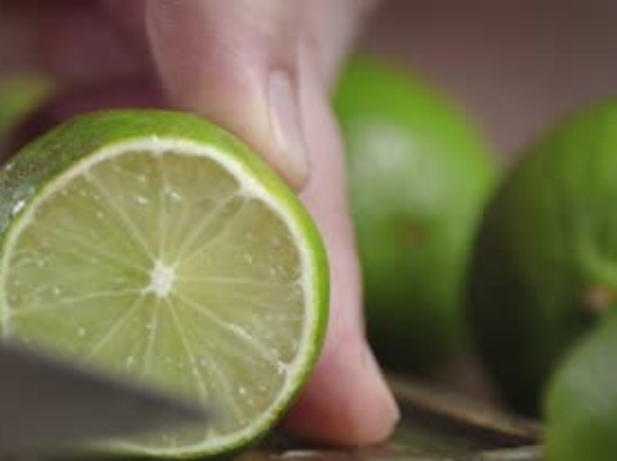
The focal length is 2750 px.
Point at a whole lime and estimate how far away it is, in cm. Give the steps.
Location: (410, 210)
Endpoints: (395, 67), (426, 370)
Size in the image = sqrt((426 - 395)^2 + (370 - 67)^2) = 305 px
Actual size ≈ 5.1 cm
Depth = focal length * actual size / size in the image = 2750 * 5.1 / 305 = 46.0 cm
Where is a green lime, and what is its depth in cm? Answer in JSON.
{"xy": [152, 268], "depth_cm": 34.7}
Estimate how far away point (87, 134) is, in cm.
34.7
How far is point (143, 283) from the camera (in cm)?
34.7
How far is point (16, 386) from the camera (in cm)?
28.5
